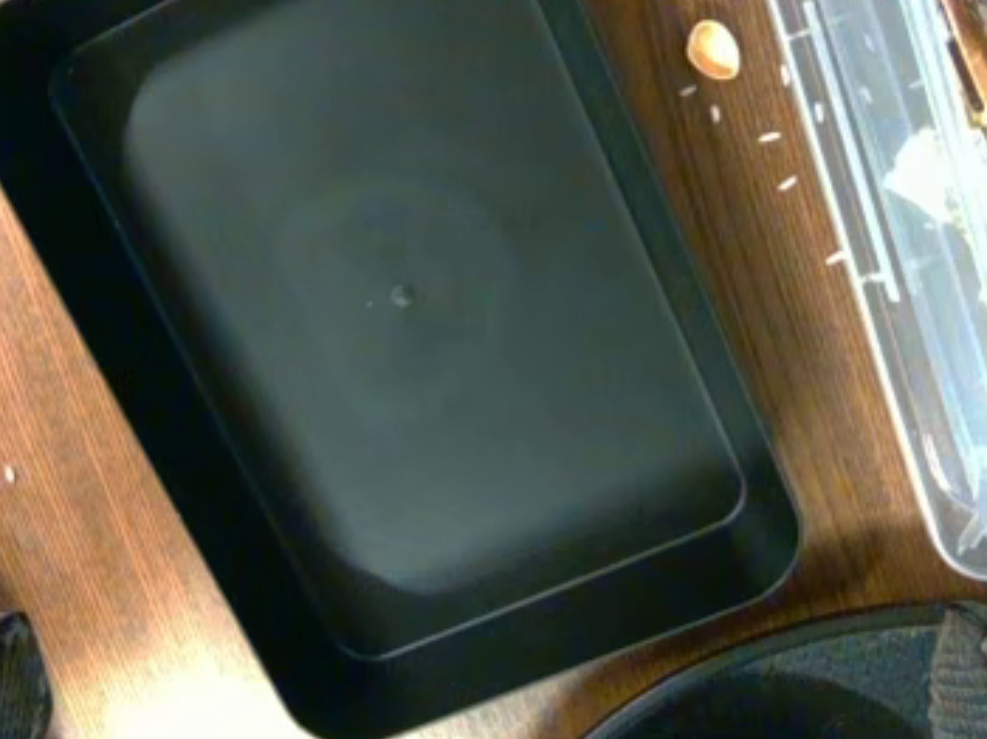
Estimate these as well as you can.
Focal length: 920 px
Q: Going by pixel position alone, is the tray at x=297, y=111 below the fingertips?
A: No.
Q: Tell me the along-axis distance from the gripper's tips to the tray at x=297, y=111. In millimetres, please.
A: Roughly 245 millimetres ahead of the tips.
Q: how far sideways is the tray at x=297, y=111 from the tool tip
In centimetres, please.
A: 6.8 centimetres left or so.
